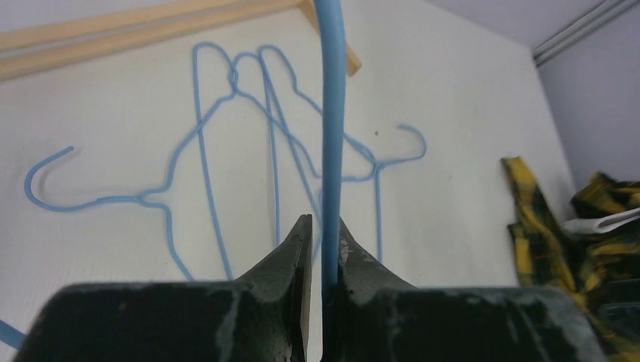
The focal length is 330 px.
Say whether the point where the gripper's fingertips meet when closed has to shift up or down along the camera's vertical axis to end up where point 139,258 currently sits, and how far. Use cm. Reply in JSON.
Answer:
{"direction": "down", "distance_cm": 5.0}

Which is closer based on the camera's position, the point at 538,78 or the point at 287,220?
the point at 287,220

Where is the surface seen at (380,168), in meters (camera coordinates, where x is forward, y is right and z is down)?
(0.450, 0.077, -0.019)

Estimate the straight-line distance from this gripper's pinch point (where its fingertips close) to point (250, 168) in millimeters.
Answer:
235

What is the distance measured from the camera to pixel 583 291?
1.624ft

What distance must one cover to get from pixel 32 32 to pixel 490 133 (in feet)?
2.112

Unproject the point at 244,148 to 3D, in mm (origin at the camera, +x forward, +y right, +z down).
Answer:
(371, -92, -38)

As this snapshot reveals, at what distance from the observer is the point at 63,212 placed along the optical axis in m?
0.277

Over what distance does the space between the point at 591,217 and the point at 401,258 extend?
15.60 inches

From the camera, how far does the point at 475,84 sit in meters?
0.633

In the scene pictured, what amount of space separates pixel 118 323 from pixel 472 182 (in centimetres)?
56.2

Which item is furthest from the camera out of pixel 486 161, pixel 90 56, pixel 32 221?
pixel 486 161

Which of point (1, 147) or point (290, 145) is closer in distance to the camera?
point (1, 147)

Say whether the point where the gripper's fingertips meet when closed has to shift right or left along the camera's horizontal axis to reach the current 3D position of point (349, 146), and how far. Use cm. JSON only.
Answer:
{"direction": "right", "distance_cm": 3.4}

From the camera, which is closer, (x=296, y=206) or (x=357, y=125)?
(x=296, y=206)

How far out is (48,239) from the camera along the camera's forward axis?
267 mm

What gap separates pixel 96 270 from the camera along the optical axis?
0.899ft

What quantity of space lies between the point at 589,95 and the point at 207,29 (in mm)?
793

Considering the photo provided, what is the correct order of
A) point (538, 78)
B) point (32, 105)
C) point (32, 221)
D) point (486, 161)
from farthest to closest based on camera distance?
point (538, 78), point (486, 161), point (32, 105), point (32, 221)

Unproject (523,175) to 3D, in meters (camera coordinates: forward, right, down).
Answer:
(0.566, 0.347, -0.012)

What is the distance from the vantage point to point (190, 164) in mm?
338

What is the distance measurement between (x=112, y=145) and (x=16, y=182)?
7.6cm

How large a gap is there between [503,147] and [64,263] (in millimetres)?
654

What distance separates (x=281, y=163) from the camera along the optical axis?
1.268 ft

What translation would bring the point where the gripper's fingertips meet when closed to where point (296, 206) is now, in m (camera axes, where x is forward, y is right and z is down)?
(0.227, -0.031, 0.009)

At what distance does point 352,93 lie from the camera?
1.561 ft

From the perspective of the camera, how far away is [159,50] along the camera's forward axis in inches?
14.38
